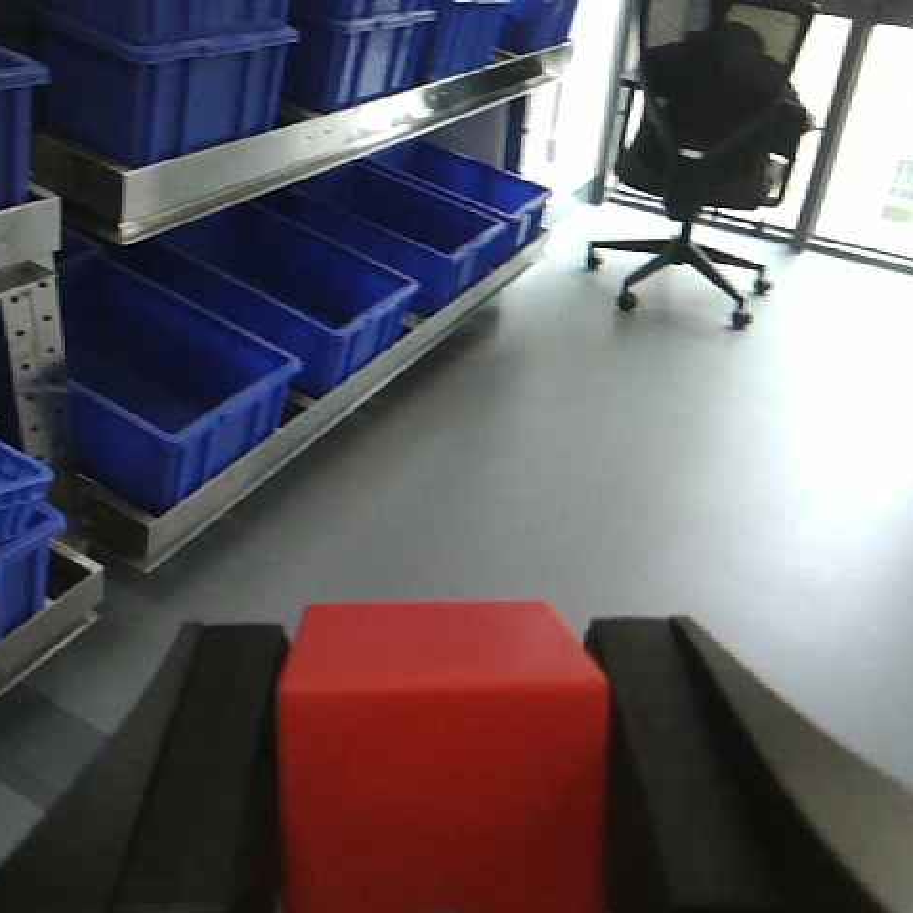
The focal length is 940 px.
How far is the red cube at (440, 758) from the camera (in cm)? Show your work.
True size ≈ 3.3 cm
Opposite edges: (279, 758), (606, 758)
Size in the image = 606 - 279 = 327 px
Depth = focal length · true size / size in the image = 940 · 3.3 / 327 = 9.5 cm
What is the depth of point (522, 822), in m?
0.097
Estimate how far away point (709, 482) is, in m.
2.148
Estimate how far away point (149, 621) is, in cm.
159.1
